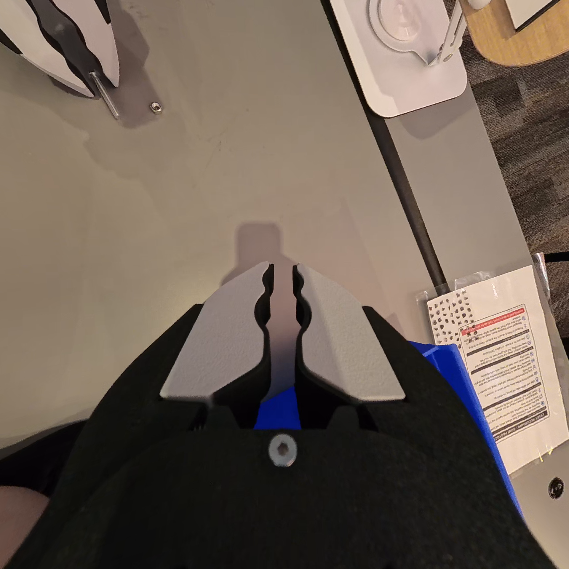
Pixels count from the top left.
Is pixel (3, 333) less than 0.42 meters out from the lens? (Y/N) Y
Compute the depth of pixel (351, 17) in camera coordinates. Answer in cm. 29.6
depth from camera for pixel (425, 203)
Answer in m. 0.323
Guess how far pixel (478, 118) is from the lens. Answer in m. 0.344
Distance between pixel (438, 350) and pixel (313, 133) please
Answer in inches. 10.8
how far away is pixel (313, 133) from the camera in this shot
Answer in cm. 28.9
